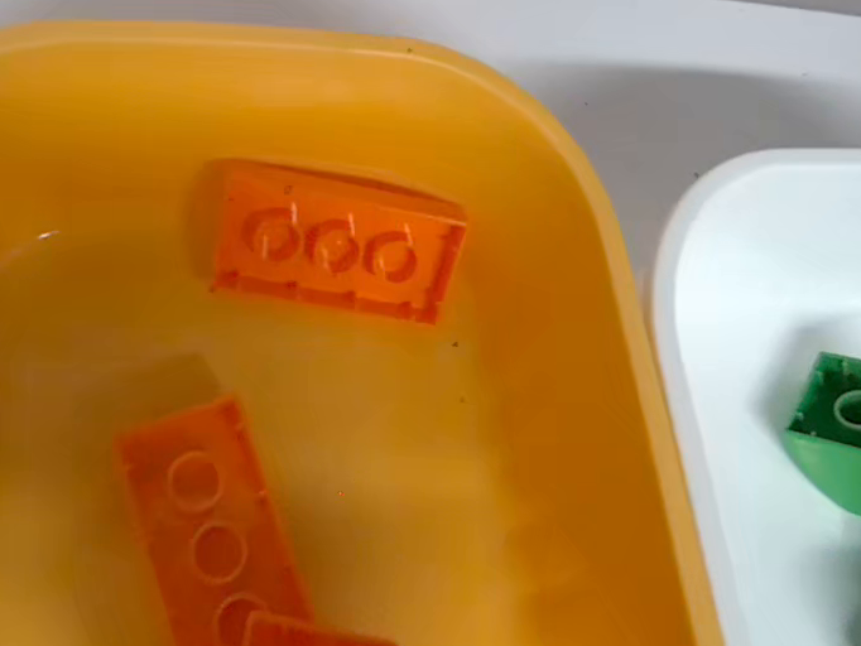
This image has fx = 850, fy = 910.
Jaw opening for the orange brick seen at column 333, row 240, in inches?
1.3in, roughly.
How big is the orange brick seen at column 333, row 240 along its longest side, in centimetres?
Probably 6.4cm.
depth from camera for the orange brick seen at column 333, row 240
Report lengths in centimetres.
Looks like 22.4cm.
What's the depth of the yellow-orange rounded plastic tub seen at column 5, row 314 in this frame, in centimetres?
It's roughly 21.3cm from the lens.
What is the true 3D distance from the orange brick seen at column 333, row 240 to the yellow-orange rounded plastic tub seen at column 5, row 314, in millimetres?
Straight line: 84mm.
